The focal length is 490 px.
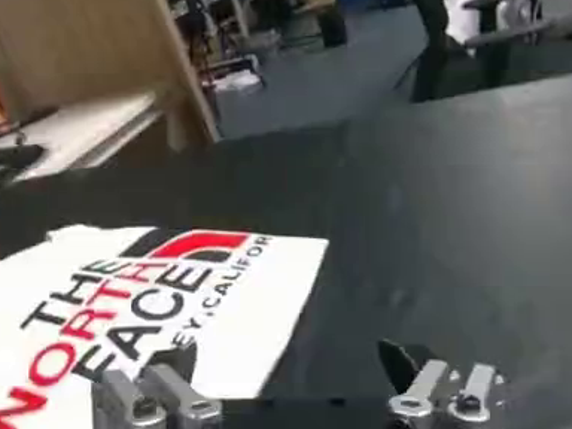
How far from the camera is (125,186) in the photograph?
0.625 metres

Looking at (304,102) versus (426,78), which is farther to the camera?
(304,102)

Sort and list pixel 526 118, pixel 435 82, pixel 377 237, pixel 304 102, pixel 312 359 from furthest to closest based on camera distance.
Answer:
pixel 304 102, pixel 435 82, pixel 526 118, pixel 377 237, pixel 312 359

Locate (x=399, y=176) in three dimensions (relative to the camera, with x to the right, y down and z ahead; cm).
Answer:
(10.1, -3.3, 43.6)

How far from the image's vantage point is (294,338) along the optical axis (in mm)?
289

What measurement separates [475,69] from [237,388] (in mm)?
1440

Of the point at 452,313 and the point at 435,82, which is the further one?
the point at 435,82

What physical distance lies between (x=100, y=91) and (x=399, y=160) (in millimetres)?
1309

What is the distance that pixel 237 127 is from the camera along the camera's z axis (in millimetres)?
3763

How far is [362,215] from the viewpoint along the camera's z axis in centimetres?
39.7

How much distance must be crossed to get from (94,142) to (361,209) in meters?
0.728

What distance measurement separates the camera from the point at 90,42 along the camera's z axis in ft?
4.781

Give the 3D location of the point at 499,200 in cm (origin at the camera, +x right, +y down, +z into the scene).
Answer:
(15.5, -1.0, 35.8)

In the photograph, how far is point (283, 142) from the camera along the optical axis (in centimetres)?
60.5

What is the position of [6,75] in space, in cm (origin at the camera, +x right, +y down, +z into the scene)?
(-90.1, -44.9, 153.8)

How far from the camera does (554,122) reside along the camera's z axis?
17.31 inches

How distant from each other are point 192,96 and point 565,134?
92.4 cm

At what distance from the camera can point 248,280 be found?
34.0cm

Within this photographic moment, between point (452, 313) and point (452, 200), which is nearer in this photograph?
point (452, 313)

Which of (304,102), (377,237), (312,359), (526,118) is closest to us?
(312,359)

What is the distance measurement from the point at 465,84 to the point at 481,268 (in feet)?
4.315

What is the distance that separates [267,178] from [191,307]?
9.04 inches

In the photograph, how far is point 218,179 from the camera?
55.5 centimetres
